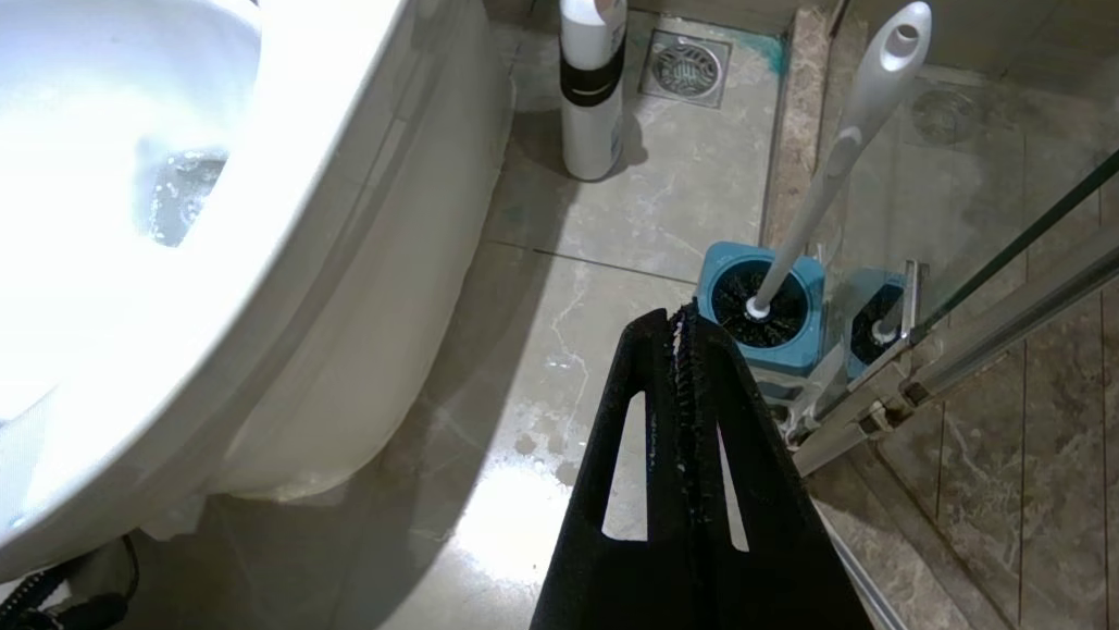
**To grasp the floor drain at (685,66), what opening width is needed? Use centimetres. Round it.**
9

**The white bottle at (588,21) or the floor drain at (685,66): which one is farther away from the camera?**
floor drain

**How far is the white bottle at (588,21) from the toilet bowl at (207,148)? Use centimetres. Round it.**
32

